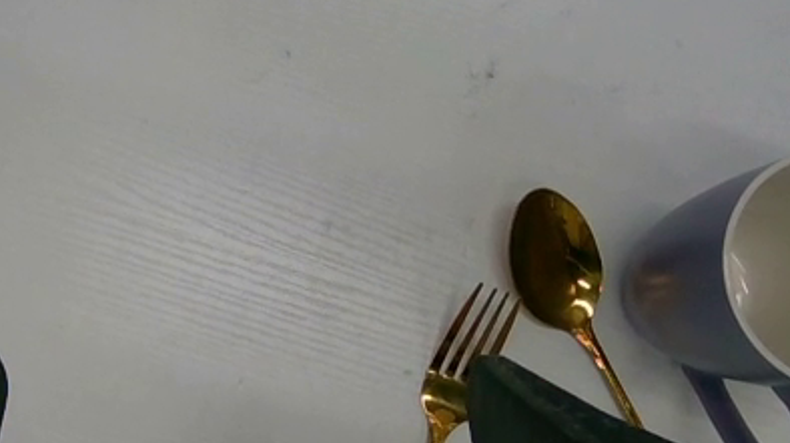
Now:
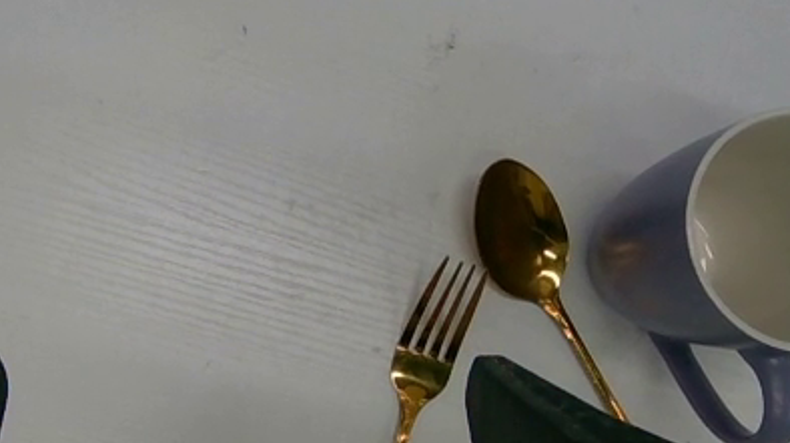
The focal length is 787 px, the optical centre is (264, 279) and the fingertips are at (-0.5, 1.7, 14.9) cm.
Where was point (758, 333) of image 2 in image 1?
out of view
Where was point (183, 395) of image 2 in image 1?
[214, 410]
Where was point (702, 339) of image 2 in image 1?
[736, 375]
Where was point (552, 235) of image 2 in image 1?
[586, 265]
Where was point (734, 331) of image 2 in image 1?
[769, 368]
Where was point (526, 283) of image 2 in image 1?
[559, 312]
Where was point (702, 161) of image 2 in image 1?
[741, 197]
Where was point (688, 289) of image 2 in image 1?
[723, 324]
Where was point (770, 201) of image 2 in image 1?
out of view
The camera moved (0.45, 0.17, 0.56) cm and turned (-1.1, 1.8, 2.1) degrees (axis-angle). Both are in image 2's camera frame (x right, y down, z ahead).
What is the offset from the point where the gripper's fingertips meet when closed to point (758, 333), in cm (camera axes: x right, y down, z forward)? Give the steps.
Match in image 1: out of view, so can't triangulate
Depth by eye: about 25.5 cm
Right of the camera: about 16.2 cm
Down from the camera: about 1.8 cm
From the fingertips = (right, down, depth) - fingertips = (16.2, 1.8, 25.5) - (-0.5, 1.7, 14.9) = (16.7, 0.1, 10.6) cm
If I closed now, would that point be between the fingertips? no
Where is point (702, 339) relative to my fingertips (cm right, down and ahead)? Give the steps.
Match in image 1: (736, 375)
Lens distortion: small
With the camera's turn undone = (736, 375) rotated by (1.1, -1.8, -2.1) degrees = (705, 342)
Shift in x = 705 - 702 = 3 px, too small to triangulate
Depth by eye: about 29.0 cm
Right of the camera: about 16.3 cm
Down from the camera: about 2.3 cm
From the fingertips = (right, down, depth) - fingertips = (16.3, 2.3, 29.0) - (-0.5, 1.7, 14.9) = (16.8, 0.6, 14.1) cm
If I closed now, would that point be between the fingertips? no
